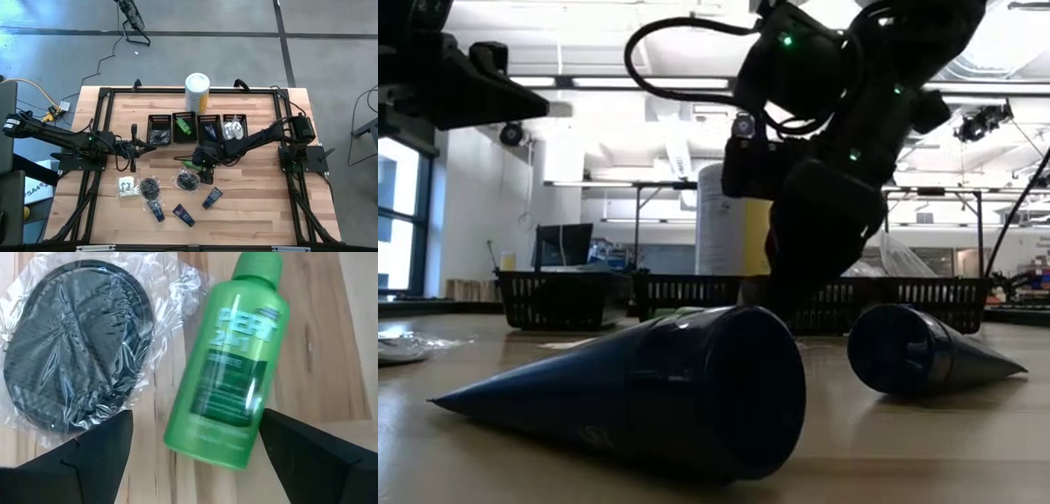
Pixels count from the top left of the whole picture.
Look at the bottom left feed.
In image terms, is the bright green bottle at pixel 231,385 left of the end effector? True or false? False.
